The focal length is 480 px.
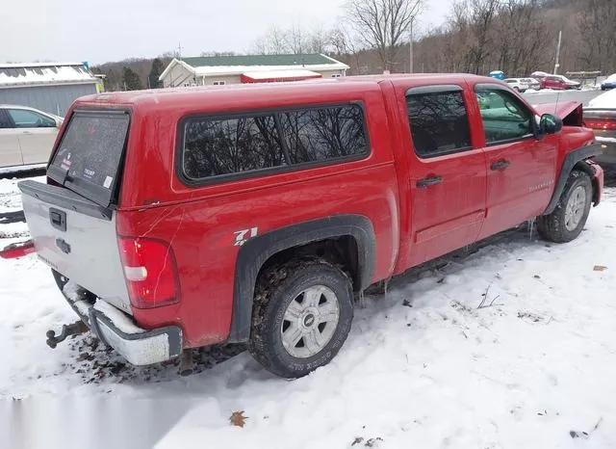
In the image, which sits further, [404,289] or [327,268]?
[404,289]

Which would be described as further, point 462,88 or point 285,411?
point 462,88

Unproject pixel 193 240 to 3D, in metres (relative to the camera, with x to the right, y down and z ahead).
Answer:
(-0.60, 0.08, 2.54)

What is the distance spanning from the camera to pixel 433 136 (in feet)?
12.2

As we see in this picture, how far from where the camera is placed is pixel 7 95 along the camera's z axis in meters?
22.7

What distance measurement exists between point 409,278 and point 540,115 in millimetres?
2089

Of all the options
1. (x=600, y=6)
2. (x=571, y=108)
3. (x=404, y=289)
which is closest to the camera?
(x=404, y=289)

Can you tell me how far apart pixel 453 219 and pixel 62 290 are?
3.02m

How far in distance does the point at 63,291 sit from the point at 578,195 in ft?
16.8

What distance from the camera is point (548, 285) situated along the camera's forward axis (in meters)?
4.30

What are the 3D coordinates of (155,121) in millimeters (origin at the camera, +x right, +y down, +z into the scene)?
(-786, -528, 2484)

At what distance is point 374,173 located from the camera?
3.29 m

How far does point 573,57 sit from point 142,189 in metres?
66.7

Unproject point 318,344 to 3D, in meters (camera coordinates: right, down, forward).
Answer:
(0.07, 0.81, 3.27)

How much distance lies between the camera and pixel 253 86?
10.2 feet

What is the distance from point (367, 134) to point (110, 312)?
1.97m

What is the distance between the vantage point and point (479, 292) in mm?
4215

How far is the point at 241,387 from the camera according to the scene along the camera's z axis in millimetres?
3176

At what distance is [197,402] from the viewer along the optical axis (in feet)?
9.87

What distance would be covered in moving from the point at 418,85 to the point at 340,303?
5.76ft

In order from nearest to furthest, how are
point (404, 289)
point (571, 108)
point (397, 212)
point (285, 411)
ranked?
point (285, 411)
point (397, 212)
point (404, 289)
point (571, 108)

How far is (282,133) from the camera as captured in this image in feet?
9.66
